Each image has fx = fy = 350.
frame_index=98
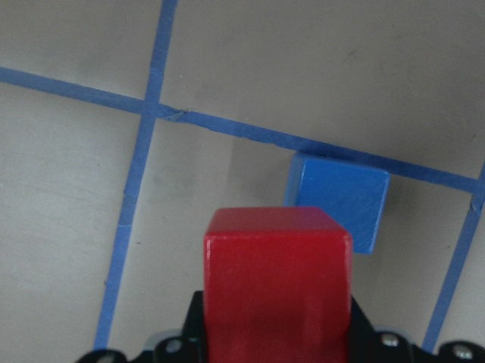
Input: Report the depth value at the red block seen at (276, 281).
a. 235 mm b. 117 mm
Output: b
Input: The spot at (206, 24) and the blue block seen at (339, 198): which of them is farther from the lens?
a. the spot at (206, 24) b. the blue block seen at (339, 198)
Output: a
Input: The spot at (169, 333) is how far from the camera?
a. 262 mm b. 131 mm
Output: a
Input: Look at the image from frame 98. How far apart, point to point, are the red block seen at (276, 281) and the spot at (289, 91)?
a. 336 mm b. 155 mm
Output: b
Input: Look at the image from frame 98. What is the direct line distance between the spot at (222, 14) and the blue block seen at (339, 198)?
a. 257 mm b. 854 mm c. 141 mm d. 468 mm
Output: c
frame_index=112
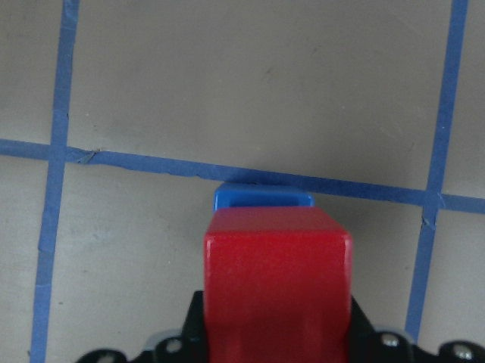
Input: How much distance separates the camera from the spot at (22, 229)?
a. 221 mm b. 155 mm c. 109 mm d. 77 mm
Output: a
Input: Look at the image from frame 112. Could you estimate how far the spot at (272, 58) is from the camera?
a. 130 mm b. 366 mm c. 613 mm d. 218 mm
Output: d
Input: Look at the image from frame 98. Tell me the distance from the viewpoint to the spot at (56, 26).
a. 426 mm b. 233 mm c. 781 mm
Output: b
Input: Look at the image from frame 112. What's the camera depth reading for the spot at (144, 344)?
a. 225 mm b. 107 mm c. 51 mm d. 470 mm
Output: a
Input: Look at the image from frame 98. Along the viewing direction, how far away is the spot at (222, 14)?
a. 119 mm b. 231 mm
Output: b
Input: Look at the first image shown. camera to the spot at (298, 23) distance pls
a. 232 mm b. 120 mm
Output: a
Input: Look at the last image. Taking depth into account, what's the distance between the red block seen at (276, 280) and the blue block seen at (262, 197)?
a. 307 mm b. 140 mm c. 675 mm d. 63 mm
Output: d
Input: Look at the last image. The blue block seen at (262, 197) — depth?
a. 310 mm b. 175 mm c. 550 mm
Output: b
